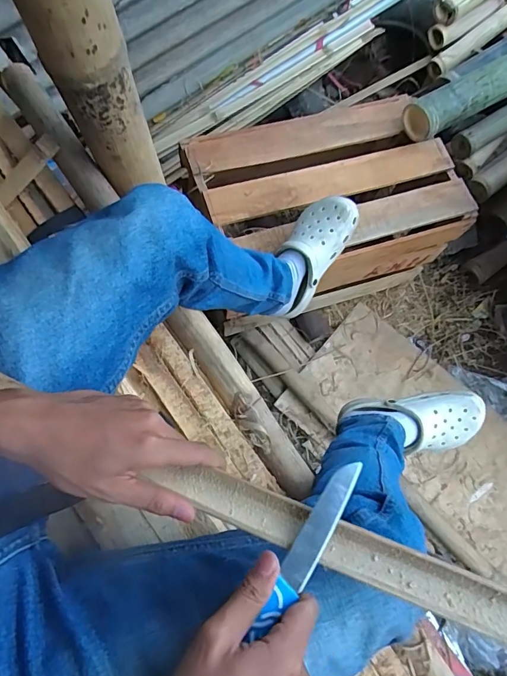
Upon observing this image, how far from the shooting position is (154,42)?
3.775ft

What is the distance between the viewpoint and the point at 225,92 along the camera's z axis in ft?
4.30

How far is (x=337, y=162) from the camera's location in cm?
96.4

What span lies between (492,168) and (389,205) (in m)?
0.39

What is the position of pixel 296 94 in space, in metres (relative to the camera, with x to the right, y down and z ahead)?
(0.131, -0.742, 1.311)

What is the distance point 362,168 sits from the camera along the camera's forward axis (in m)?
0.97

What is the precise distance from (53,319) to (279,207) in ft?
2.17

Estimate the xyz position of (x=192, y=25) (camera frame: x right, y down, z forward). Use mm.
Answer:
(-169, -856, 1179)

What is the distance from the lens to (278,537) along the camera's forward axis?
295 mm

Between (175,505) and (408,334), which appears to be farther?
(408,334)

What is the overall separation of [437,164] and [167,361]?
2.710 ft

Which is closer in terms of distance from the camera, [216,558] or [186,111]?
[216,558]

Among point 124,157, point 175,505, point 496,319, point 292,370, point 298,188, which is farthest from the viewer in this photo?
point 496,319

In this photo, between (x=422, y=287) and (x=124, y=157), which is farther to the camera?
(x=422, y=287)

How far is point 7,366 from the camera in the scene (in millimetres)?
344

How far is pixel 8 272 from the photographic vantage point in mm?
374

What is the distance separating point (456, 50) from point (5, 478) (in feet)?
4.81

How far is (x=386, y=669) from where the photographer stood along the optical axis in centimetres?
46.0

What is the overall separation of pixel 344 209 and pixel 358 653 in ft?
2.18

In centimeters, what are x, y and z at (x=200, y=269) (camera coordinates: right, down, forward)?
(-5.5, -7.1, 44.7)

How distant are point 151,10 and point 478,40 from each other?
0.90 m

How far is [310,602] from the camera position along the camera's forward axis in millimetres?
279

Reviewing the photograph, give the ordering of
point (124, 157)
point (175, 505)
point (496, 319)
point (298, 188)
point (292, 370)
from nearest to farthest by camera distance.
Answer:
point (175, 505)
point (124, 157)
point (298, 188)
point (292, 370)
point (496, 319)
